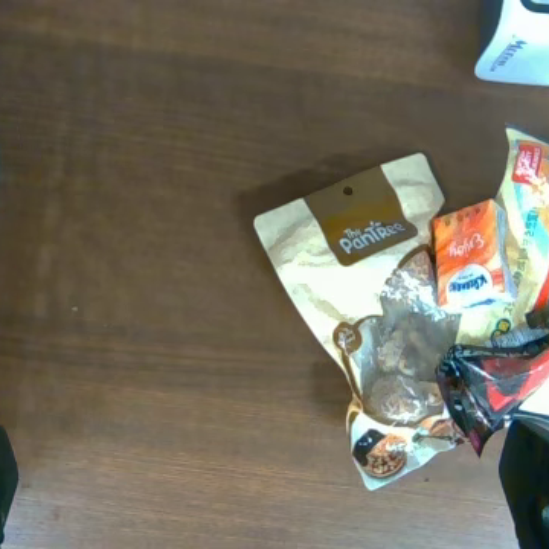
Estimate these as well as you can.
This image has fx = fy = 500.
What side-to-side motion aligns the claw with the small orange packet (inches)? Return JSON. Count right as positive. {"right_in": 6.0}
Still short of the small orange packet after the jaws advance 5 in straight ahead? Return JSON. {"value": true}
